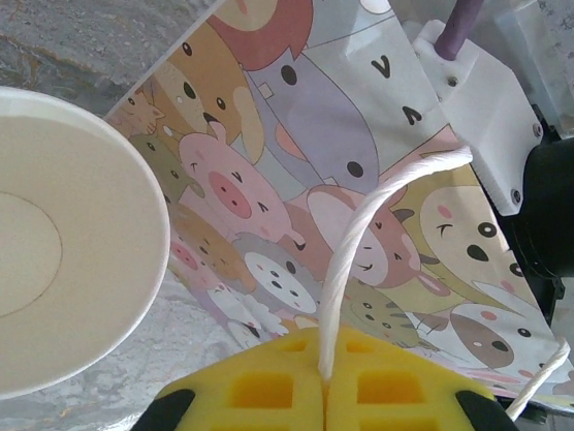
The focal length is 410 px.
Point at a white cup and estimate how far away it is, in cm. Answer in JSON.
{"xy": [76, 221], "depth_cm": 19.6}
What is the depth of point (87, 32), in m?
0.305
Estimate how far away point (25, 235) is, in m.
0.202
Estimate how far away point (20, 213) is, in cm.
20.1
